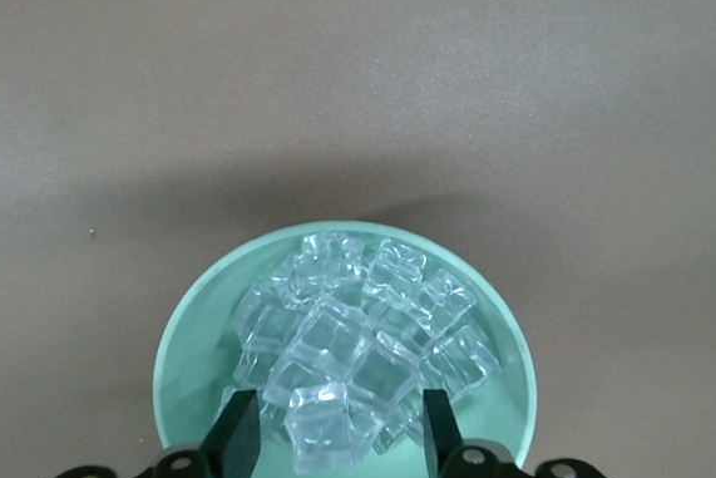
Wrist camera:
**Question:** Estimate the distance from the camera to the ice at (391, 281).
**Answer:** I'd estimate 18.2 cm.

**Question:** The ice at (391, 281) — how wide is it in reality?
**Answer:** The ice at (391, 281): about 1.9 cm.

